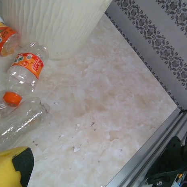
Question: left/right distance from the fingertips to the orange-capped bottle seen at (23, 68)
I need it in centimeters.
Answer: Left by 17.6 centimeters

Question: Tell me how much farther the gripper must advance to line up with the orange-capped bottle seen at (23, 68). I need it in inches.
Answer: 9.5 inches

